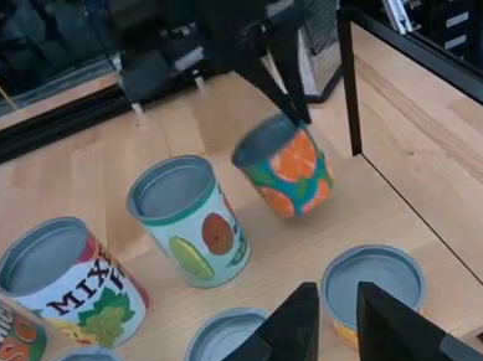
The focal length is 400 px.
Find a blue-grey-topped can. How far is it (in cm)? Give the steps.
Pixel: (179, 206)
Edges: (153, 167), (239, 271)
Apparent size = √((239 - 153)² + (271 - 167)²) = 135 px
Actual size ≈ 10.2 cm
Distance = focal length · actual size / apparent size = 400 · 10.2 / 135 = 30.2 cm
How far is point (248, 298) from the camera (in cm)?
30.7
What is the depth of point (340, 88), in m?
0.560
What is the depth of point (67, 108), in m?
0.663
